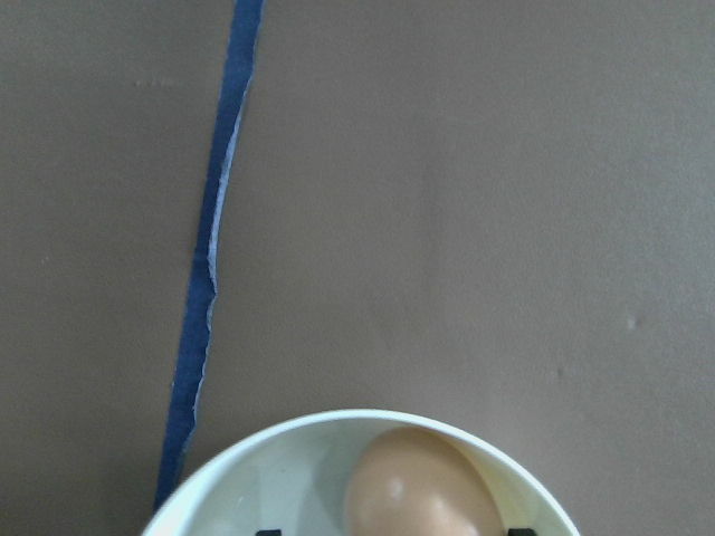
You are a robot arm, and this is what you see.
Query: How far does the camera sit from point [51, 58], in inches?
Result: 7.0 inches
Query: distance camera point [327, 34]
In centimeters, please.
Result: 17.4 centimeters
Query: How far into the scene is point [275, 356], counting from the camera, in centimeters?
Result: 17.4 centimeters
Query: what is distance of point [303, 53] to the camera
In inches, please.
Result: 6.9 inches
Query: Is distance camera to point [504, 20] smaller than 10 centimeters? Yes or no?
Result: no
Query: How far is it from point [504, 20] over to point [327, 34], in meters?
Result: 0.059 meters
